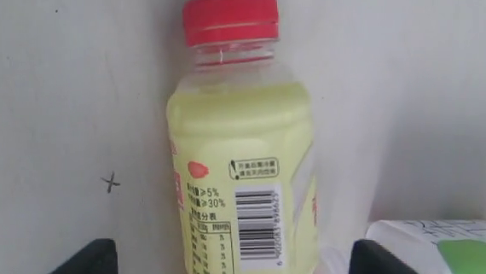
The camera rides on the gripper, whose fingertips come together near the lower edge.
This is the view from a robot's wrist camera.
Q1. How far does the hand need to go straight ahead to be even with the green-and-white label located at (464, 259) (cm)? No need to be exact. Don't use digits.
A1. nine centimetres

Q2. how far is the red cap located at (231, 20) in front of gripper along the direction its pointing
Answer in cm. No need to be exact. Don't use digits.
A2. seven centimetres

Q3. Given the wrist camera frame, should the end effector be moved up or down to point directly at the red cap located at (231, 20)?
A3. up

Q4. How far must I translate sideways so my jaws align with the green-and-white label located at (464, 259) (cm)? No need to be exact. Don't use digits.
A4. right twelve centimetres

